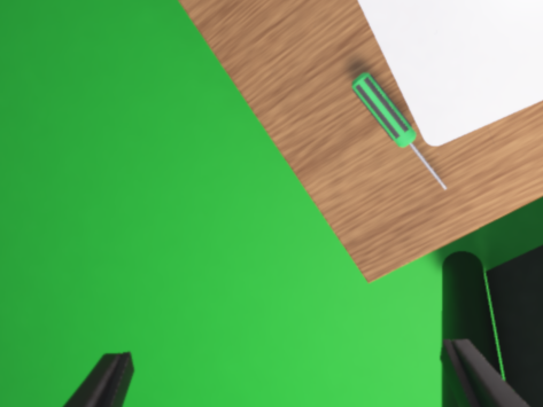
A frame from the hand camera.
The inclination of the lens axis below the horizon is 65°.
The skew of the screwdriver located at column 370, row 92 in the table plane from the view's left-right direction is 49°.
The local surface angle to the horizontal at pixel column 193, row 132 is 0°.
